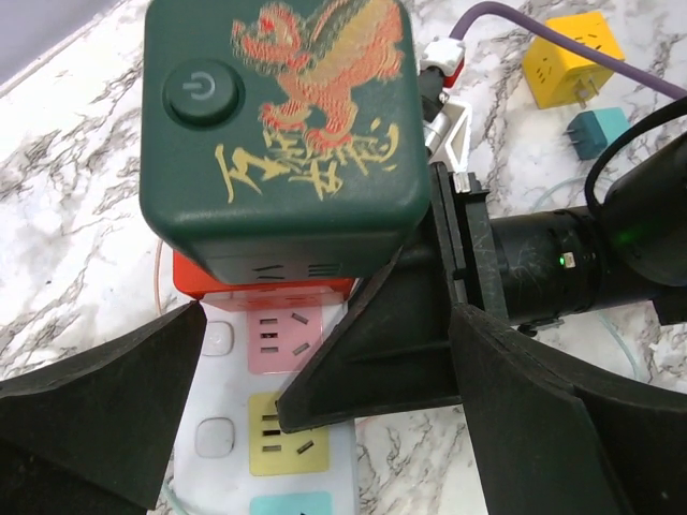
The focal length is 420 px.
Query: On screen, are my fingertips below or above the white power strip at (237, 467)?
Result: above
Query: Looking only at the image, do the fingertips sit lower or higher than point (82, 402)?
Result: higher
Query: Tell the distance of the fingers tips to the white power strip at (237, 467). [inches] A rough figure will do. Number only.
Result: 3
